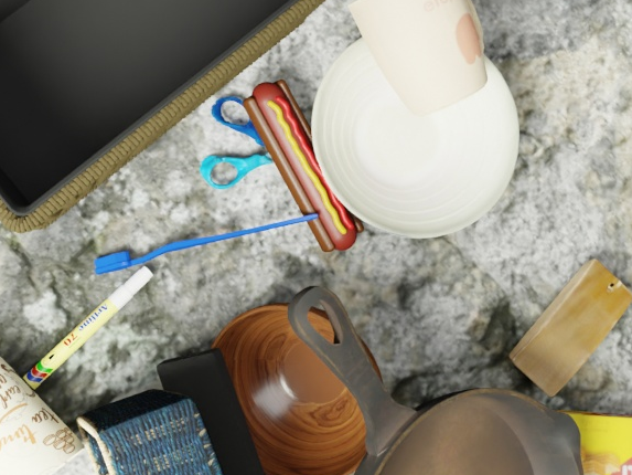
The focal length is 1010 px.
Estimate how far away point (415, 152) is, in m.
0.82
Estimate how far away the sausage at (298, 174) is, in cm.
83.6
